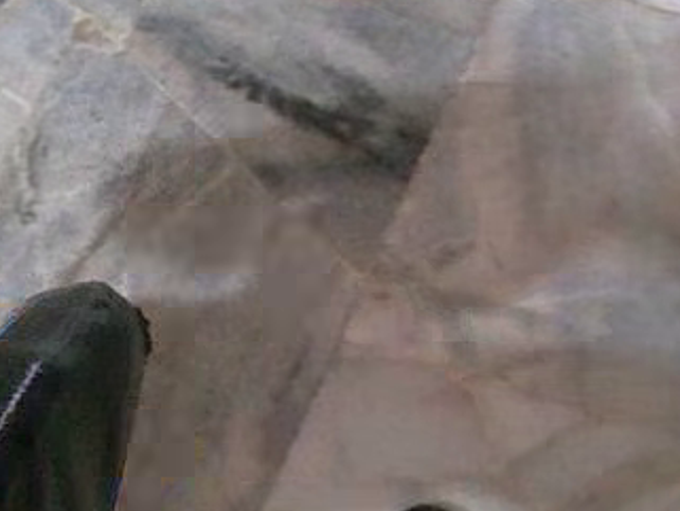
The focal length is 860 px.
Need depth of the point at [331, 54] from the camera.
Approx. 70.9 centimeters.
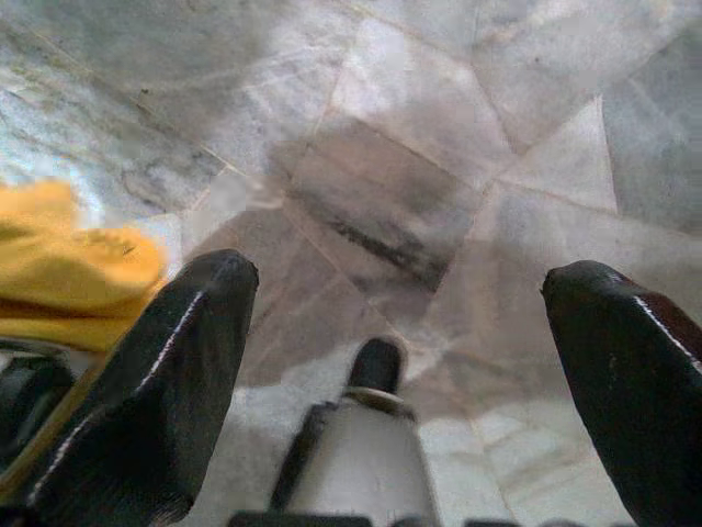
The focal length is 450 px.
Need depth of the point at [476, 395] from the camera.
Approx. 64.7 centimeters.
